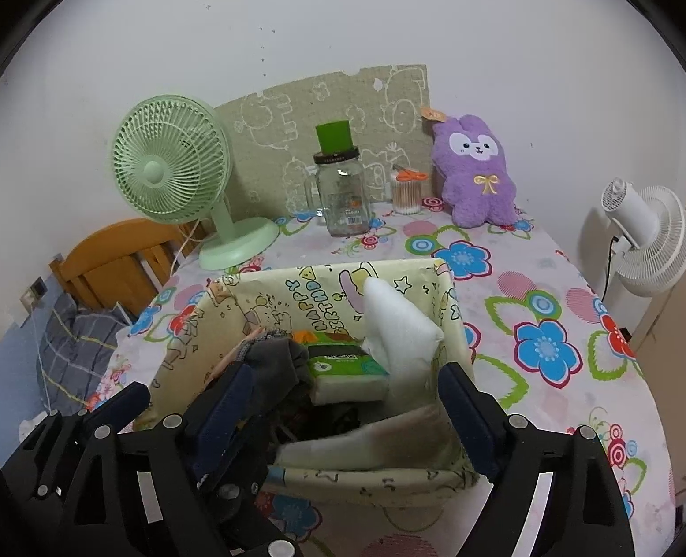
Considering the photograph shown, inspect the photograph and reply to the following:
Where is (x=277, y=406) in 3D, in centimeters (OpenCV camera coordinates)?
(-3.9, 7.4, 14.2)

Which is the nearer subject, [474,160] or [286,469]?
[286,469]

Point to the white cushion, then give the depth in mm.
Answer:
[400,330], 158 mm

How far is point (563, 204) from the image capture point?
1.607ft

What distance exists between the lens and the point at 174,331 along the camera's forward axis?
0.337 meters

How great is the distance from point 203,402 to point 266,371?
0.069 metres

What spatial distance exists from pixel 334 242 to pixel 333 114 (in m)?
0.256

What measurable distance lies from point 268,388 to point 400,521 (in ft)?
0.434

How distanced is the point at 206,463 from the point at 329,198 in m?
0.397

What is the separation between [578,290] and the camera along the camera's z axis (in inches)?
9.84

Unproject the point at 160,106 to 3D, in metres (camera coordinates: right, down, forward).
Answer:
(-0.246, -0.238, 0.251)

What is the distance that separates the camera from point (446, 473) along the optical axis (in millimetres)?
80

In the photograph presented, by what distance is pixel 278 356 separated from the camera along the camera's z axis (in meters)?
0.145

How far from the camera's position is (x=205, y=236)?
0.615 m

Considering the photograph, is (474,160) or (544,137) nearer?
(474,160)

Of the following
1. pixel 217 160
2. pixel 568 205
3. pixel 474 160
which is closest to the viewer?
pixel 217 160

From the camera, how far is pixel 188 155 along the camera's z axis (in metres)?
0.299

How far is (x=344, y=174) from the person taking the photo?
1.283ft
